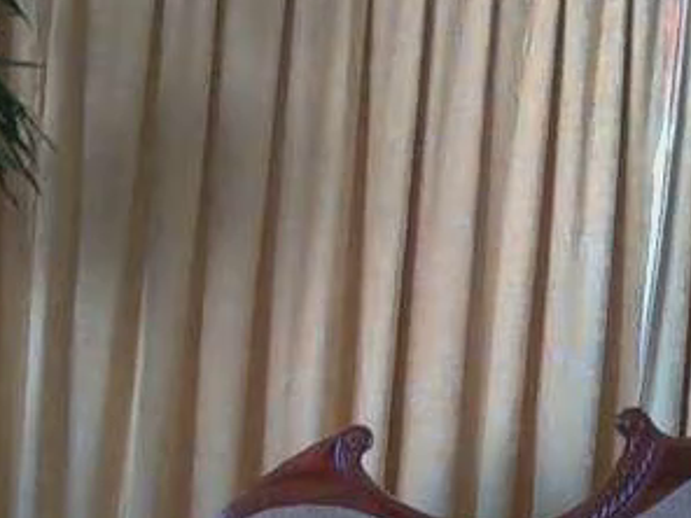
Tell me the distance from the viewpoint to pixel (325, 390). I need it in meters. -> 2.37 m
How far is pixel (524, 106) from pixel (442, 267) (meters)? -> 0.47 m
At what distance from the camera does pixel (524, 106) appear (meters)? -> 2.41 m
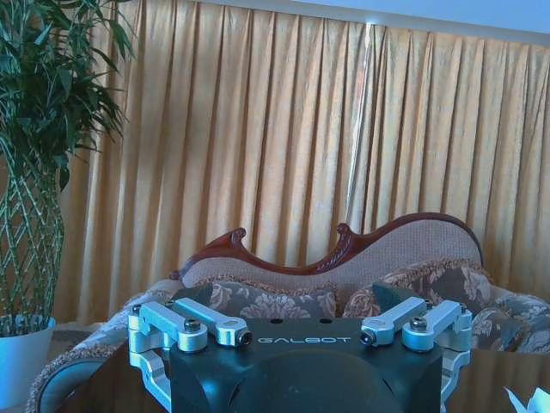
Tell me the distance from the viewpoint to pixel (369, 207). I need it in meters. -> 2.42 m
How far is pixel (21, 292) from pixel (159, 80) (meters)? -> 1.52 m
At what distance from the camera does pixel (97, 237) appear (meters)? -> 2.29 m
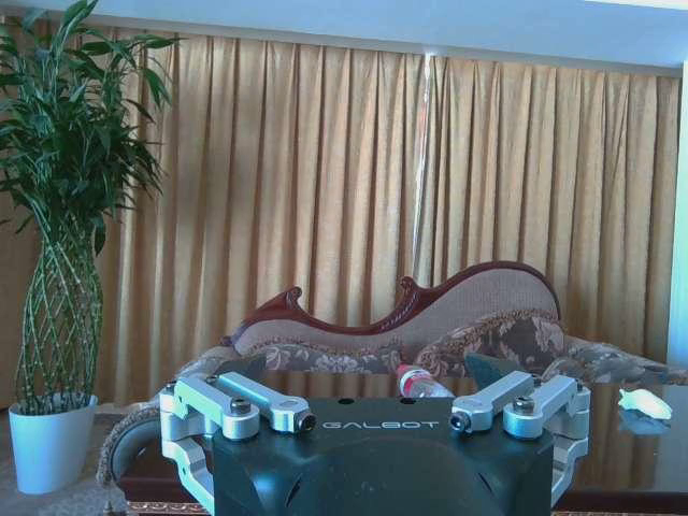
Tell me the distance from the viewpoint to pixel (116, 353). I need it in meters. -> 2.55 m
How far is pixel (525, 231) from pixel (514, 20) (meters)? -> 1.25 m
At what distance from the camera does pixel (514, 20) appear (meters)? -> 2.13 m
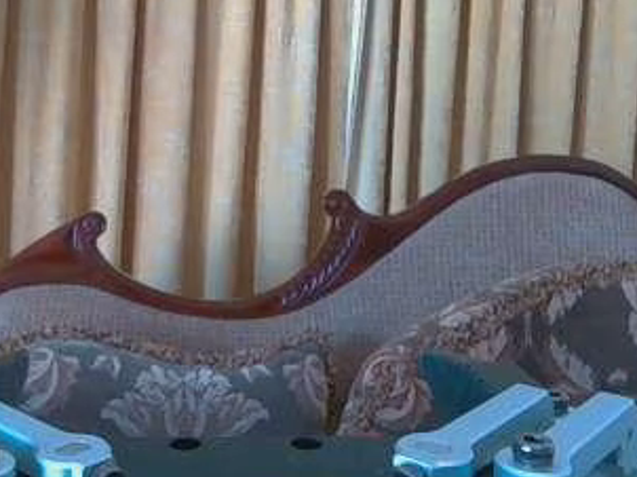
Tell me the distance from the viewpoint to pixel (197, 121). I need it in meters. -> 2.37 m
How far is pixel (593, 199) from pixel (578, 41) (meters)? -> 0.81 m
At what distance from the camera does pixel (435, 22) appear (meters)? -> 2.52 m
